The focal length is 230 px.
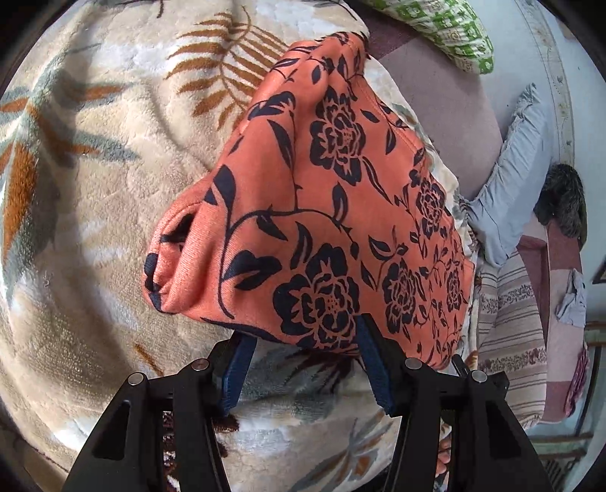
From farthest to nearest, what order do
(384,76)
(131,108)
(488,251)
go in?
(488,251), (384,76), (131,108)

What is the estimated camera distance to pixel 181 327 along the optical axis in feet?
0.432

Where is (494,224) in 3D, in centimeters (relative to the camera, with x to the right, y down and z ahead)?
(53.7, -9.5, 49.9)

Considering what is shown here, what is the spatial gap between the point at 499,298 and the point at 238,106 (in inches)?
42.04

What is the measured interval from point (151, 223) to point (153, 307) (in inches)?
2.05

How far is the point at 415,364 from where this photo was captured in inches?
2.95

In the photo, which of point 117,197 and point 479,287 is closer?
point 117,197

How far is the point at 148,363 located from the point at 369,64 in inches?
19.33

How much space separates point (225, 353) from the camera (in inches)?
3.41

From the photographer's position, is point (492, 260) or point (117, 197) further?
point (492, 260)

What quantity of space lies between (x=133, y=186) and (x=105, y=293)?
6.7cm

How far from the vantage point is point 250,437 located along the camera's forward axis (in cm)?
15.4

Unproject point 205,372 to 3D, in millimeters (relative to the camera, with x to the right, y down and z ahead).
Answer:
(-36, 41, 72)

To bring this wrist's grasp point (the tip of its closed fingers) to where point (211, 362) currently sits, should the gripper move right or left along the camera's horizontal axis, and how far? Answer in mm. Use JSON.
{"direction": "left", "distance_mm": 35}

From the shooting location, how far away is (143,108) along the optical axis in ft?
0.358

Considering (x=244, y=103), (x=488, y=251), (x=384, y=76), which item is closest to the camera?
(x=244, y=103)

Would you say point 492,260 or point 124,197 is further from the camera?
point 492,260

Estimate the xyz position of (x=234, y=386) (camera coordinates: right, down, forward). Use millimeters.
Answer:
(-27, 49, 78)

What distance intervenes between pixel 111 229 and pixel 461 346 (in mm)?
670

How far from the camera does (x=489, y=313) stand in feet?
2.242

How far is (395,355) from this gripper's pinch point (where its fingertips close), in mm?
60

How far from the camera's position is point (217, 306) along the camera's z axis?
9.9 centimetres

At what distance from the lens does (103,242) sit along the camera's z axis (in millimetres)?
101

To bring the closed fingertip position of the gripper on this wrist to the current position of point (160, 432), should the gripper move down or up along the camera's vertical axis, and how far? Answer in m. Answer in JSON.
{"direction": "down", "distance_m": 0.027}

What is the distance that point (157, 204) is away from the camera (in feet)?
0.406

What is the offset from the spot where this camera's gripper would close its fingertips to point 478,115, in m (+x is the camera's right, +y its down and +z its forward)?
(0.444, -0.401, 0.260)
